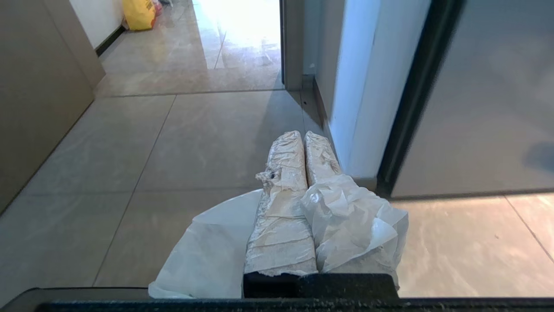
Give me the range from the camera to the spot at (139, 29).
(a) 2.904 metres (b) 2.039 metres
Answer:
b
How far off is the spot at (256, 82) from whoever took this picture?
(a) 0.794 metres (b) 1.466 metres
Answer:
b
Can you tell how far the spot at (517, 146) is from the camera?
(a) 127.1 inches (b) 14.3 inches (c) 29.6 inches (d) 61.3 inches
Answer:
c
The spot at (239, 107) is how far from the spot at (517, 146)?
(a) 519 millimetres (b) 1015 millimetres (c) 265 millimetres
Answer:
b
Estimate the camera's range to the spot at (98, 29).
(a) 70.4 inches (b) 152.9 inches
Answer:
a
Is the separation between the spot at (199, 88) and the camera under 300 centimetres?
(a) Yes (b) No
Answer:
a
